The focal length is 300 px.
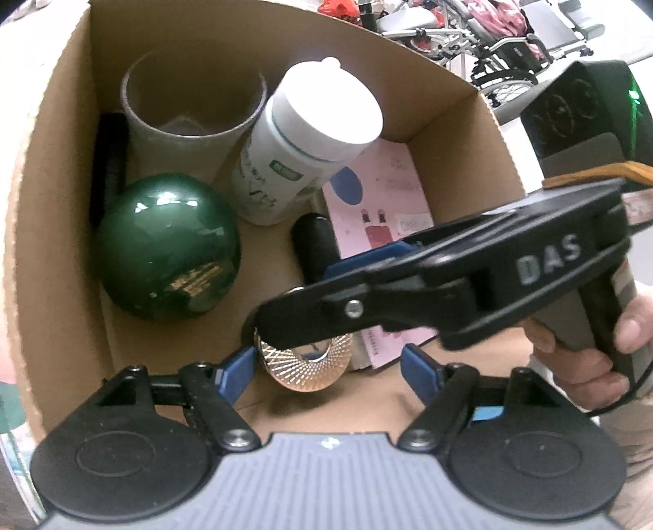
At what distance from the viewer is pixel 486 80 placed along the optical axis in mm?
1006

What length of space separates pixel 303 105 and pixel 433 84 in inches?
6.69

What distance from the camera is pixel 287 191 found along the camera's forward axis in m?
0.163

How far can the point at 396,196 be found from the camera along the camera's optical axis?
28.0 centimetres

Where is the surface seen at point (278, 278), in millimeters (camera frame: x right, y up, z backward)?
(-38, 0, -210)

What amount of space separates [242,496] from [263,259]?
0.176m

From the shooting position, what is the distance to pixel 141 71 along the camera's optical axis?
0.117 meters

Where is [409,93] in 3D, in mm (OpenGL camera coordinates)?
(67, 161, -224)

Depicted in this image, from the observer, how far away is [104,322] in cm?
14.0

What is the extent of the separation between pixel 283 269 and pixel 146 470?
0.176 meters

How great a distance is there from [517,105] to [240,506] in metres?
1.546

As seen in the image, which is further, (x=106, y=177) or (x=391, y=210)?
(x=391, y=210)

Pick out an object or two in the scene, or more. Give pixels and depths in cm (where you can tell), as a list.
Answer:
- cardboard box (53,171)
- white bottle (302,151): 13.3 cm
- short black cylinder (312,244): 21.3 cm
- dark green ball (167,244): 12.1 cm
- clear cup (184,122)
- pink printed card (384,204): 26.9 cm

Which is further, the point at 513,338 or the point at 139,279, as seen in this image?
the point at 513,338

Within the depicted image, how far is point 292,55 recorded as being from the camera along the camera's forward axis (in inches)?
6.15

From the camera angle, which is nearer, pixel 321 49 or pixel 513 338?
pixel 321 49

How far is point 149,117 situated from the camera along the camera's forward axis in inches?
6.47

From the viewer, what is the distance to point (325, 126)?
0.385ft
